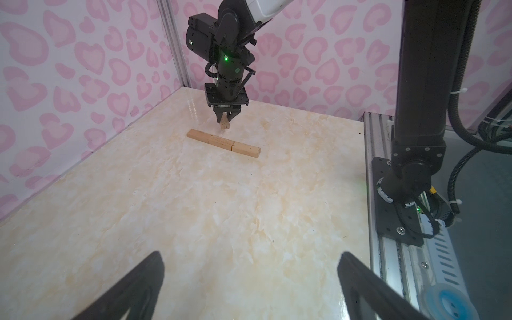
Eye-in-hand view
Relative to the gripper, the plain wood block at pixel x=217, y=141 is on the left.
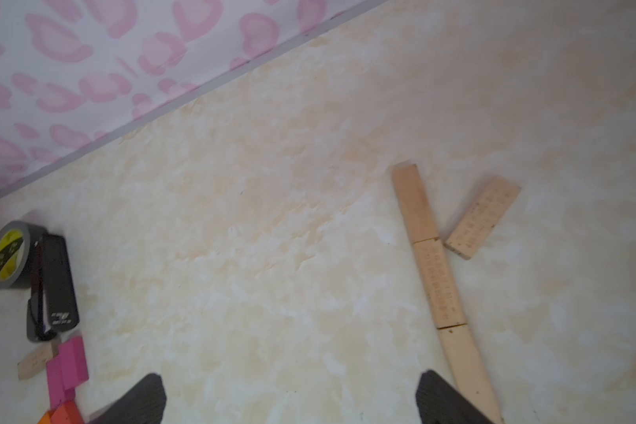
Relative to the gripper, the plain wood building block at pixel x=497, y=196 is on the right.
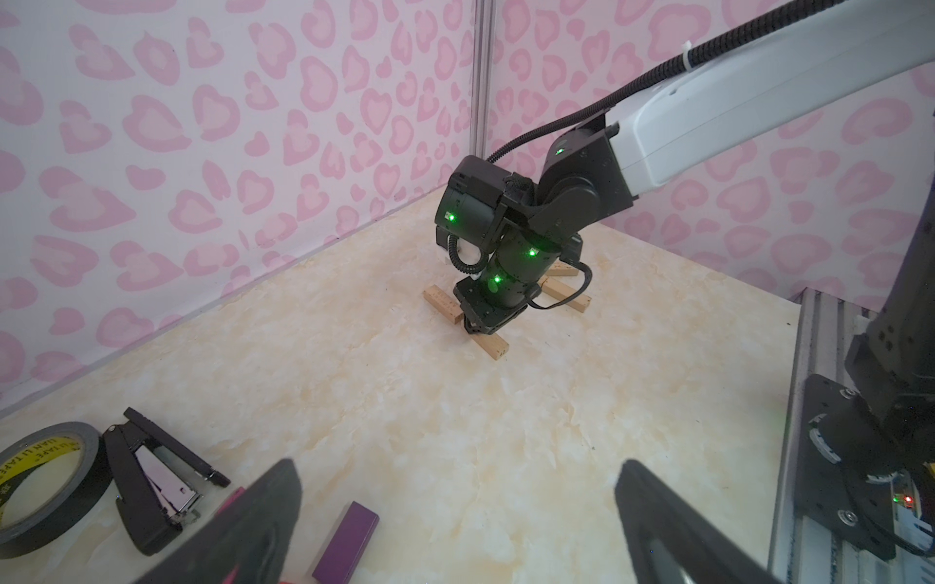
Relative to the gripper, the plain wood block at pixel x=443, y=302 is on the left.
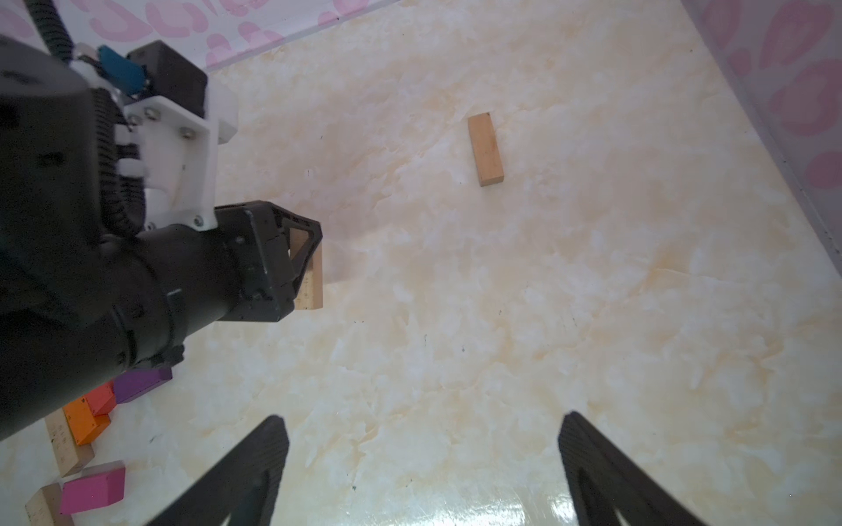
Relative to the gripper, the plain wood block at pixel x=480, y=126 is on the right.
